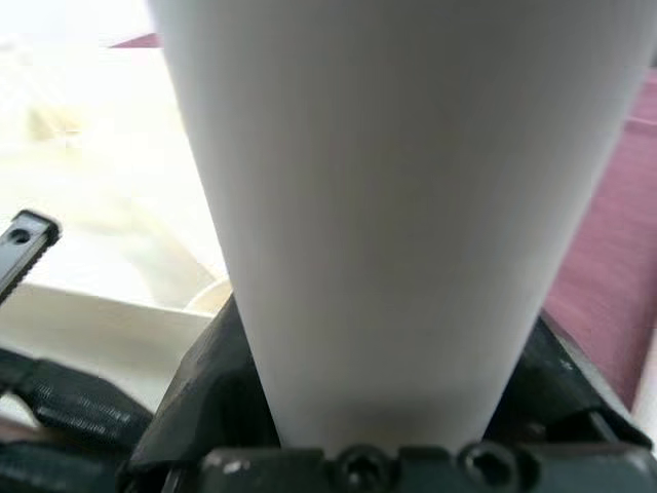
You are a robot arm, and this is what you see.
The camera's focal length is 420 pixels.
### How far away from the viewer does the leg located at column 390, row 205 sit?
The leg located at column 390, row 205 sits about 5cm away.

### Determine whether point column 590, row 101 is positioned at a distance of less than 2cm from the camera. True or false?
false

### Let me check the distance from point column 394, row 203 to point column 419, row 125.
It comes to 1cm.

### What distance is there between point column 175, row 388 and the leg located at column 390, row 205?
Best guess: 4cm.

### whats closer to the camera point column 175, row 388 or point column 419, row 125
Looks like point column 419, row 125.

